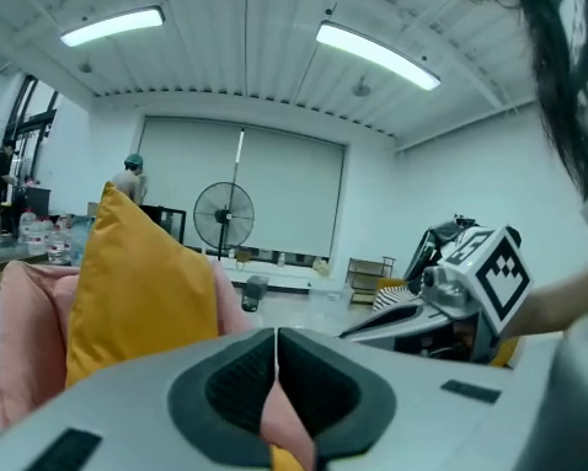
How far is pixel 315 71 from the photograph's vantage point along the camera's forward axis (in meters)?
1.803

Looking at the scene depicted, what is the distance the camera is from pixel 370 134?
9.533 feet

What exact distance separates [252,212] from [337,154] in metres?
1.919

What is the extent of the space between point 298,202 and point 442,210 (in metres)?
2.117

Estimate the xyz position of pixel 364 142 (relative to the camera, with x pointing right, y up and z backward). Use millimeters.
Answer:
(1217, 1577, -2900)

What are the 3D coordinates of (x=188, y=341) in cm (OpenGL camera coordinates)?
(-20.8, -21.6, -30.6)

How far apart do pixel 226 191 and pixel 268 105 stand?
5.331 feet

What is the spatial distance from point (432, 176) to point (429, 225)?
74.3cm

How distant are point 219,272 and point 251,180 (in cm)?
243.4

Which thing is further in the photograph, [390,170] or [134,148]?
[390,170]

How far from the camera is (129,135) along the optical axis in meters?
2.051

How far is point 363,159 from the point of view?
2931 mm

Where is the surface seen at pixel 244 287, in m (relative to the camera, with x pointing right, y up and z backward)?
(-0.697, -0.735, -2.494)

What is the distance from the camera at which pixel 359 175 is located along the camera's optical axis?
2934 millimetres

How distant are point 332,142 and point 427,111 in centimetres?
154.7

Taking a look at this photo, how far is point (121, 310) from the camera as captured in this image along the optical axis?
19.3cm

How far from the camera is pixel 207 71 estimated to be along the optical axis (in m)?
1.803

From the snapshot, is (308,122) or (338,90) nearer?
(338,90)

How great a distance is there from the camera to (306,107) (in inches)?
102.46

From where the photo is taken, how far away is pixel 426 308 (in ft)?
0.563

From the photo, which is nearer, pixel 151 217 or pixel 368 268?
pixel 151 217
